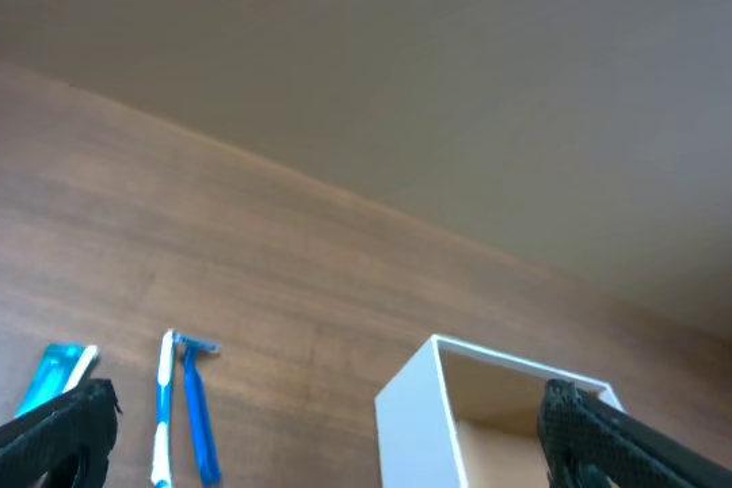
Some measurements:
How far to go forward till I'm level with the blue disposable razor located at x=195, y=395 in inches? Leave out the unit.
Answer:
7.0
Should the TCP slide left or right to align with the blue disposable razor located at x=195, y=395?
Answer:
left
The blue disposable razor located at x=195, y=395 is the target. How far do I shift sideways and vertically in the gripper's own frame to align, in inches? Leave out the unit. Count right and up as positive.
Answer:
[-4.0, -6.9]
